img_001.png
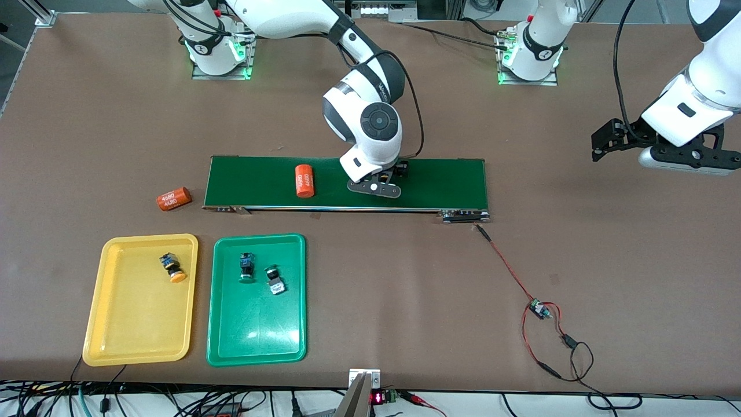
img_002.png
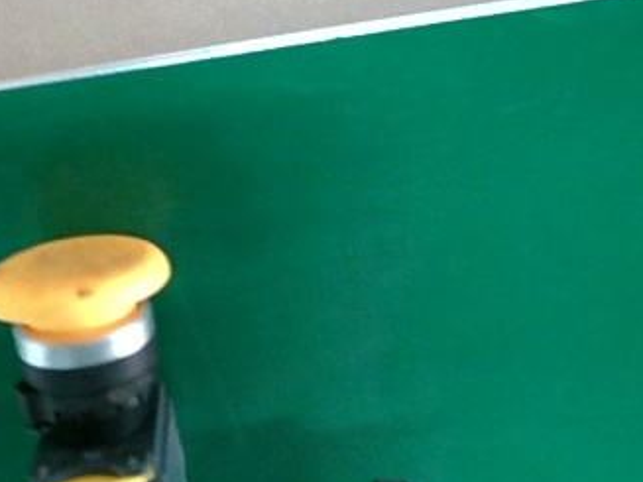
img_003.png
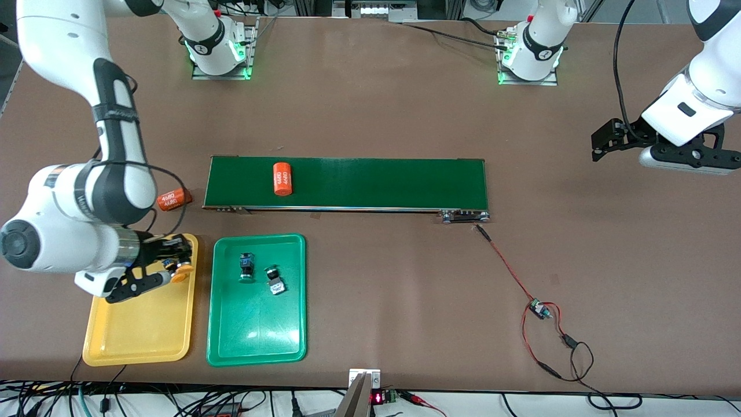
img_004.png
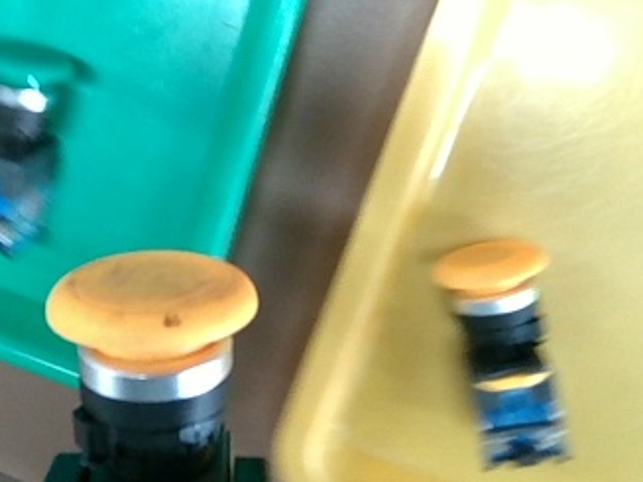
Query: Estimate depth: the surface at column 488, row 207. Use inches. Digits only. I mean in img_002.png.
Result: 7.0
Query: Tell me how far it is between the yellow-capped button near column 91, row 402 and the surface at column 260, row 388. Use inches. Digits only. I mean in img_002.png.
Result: 1.8
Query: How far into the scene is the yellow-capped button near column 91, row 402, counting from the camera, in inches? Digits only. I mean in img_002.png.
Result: 5.8
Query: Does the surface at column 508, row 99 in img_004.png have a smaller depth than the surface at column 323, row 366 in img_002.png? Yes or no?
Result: no
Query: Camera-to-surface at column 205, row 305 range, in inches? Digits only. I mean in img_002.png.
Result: 6.9
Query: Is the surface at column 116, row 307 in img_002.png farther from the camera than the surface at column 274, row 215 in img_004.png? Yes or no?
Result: no
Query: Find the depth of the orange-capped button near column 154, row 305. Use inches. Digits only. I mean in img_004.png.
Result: 5.3
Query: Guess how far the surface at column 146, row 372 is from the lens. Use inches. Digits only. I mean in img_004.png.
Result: 5.1
